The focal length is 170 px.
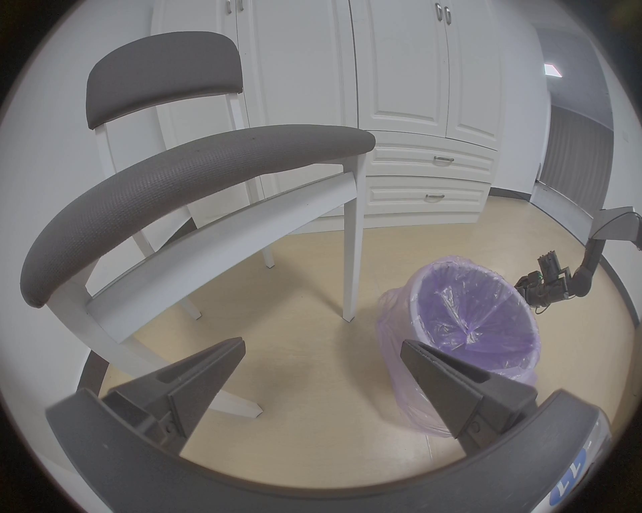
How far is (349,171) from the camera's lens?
0.737 feet

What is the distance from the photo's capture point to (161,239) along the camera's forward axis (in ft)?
2.319

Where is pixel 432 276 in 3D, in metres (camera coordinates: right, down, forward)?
(0.186, 0.032, 0.255)

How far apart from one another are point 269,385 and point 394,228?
82.6 cm

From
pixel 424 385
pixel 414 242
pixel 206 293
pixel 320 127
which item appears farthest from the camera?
pixel 414 242

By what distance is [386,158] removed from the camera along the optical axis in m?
0.615

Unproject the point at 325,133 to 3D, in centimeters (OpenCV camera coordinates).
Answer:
(0.5, -10.9, 13.3)

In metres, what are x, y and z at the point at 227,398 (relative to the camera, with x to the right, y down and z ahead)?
(-0.140, 0.213, 0.197)

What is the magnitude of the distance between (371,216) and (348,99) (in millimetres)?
511

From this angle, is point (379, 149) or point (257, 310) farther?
point (379, 149)

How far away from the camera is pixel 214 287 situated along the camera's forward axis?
1.972 feet

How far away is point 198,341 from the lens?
16.59 inches

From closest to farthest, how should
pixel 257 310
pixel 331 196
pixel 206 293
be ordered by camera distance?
pixel 331 196
pixel 257 310
pixel 206 293

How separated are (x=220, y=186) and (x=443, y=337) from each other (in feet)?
1.276

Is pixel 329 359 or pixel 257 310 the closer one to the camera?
pixel 329 359

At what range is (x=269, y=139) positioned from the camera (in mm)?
99

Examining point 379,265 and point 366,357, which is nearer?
point 366,357

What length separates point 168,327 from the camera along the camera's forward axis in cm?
45.1

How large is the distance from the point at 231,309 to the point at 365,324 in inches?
16.37

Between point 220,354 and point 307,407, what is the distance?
0.353 meters

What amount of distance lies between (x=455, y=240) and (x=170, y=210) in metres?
0.977

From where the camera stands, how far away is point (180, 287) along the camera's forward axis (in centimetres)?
10.5

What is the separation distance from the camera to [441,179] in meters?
0.663
